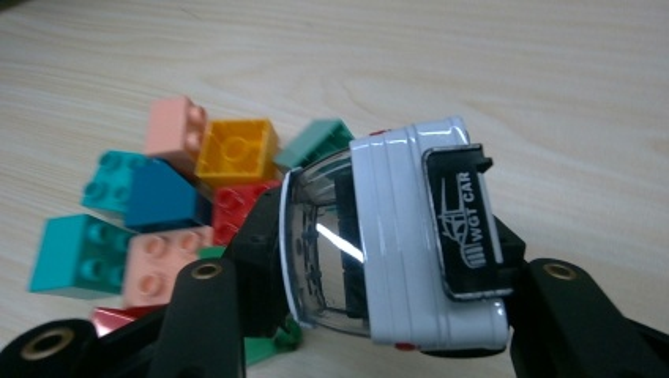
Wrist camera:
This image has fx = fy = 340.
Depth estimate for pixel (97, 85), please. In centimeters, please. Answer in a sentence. From the lens, pixel (97, 85) is about 22.6 centimeters away.
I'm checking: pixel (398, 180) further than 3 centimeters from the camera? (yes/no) yes
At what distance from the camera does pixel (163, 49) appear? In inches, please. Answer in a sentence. From the viewpoint of this photo, pixel (163, 49) is 9.2 inches away.
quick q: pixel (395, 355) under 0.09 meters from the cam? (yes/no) no
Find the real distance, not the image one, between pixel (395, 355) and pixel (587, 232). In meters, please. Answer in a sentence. Pixel (587, 232) lies at a distance from pixel (395, 355) of about 0.101 meters.
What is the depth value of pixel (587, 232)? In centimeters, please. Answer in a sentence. The distance between the lens and pixel (587, 232) is 15.1 centimeters.
